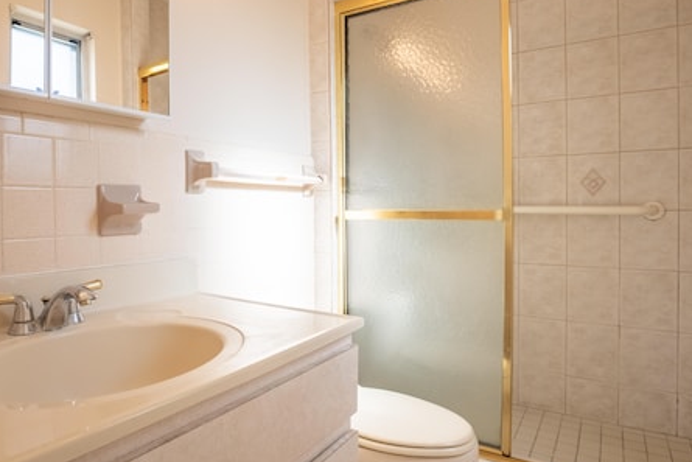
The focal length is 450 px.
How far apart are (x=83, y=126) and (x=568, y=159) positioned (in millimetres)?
2017

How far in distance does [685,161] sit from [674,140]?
9 centimetres

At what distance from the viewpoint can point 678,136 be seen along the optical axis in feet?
6.52

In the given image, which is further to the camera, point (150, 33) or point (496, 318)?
point (496, 318)

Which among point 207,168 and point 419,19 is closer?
point 207,168

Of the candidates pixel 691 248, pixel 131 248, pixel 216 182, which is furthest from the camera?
pixel 691 248

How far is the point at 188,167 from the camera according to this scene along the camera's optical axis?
46.9 inches

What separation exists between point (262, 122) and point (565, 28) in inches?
59.7

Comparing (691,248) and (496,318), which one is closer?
(496,318)

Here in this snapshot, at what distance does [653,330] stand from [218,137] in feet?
6.40

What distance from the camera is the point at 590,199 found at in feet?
7.06

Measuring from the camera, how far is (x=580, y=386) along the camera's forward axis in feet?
7.28

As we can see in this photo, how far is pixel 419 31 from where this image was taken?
1706mm

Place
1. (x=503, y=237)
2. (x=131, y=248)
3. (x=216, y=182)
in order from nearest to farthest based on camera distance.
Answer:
(x=131, y=248), (x=216, y=182), (x=503, y=237)

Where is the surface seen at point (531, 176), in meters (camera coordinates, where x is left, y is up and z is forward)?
(-0.85, 0.26, 2.25)

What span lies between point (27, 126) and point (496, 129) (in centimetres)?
139

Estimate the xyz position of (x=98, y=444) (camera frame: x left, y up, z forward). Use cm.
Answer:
(25, -22, 44)

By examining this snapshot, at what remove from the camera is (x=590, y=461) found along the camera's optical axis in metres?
1.83

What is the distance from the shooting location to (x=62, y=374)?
30.6 inches

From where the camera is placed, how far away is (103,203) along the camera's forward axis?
960mm

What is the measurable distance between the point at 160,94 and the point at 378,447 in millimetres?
1093

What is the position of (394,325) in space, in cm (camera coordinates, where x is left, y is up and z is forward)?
(-18, -37, 183)

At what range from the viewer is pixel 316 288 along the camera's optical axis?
1859 millimetres
